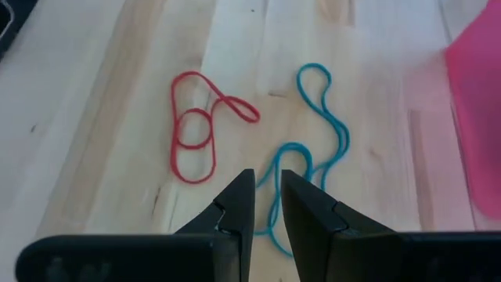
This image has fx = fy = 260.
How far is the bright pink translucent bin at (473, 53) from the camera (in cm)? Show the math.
True span ≈ 15.1 cm
Edges: (473, 23), (473, 200)
Span in pixels = 200 − 23 = 177 px
Distance from the camera = focal length × true span / span in pixels = 260 × 15.1 / 177 = 22.2 cm
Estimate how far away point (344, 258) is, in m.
0.056
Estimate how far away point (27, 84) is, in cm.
17.8
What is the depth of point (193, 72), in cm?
19.8
